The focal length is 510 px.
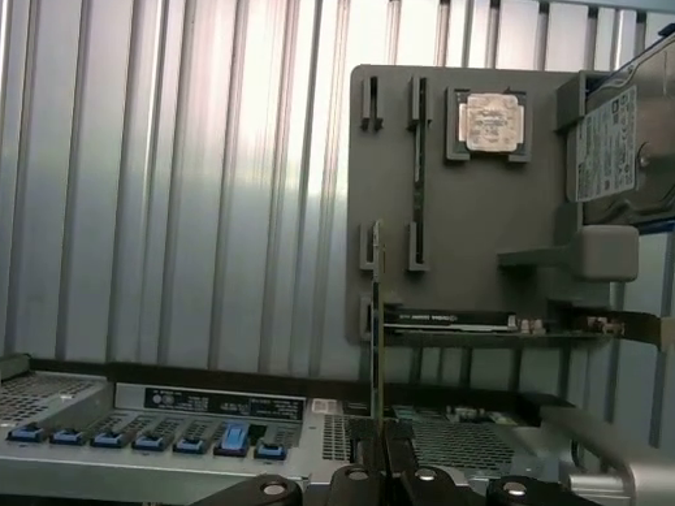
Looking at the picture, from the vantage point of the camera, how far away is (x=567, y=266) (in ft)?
0.908

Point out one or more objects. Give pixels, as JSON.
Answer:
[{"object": "ram", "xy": [377, 338]}]

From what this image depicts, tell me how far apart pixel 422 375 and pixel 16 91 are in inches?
15.03

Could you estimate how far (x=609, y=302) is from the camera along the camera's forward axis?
398 millimetres

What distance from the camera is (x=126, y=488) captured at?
226mm

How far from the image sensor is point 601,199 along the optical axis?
33.5cm

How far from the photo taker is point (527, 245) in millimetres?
391

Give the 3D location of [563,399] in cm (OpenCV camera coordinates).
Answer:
(16.7, 10.8, 36.7)

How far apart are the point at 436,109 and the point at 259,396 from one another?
0.829ft

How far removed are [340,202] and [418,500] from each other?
31.6cm

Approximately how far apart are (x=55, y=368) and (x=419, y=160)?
12.44 inches

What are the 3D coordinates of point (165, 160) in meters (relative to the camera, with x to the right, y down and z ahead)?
(-0.132, -0.071, 0.400)

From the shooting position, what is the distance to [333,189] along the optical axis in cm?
39.9

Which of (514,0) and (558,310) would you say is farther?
(514,0)

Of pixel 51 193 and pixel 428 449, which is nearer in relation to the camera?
pixel 428 449

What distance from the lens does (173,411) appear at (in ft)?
1.230

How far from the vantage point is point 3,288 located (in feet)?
1.293
